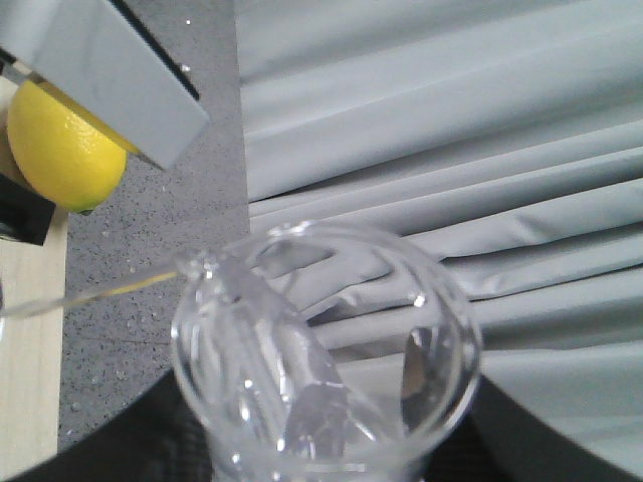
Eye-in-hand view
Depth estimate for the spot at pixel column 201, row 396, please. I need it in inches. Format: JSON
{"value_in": 3.4}

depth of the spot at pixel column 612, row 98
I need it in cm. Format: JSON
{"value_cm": 58.5}

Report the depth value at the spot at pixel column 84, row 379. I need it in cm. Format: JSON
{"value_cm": 34.7}

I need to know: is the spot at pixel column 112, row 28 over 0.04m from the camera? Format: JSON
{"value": true}

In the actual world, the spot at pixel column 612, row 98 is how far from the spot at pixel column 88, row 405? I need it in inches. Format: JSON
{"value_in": 24.5}

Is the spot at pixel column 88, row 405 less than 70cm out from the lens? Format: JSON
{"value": true}

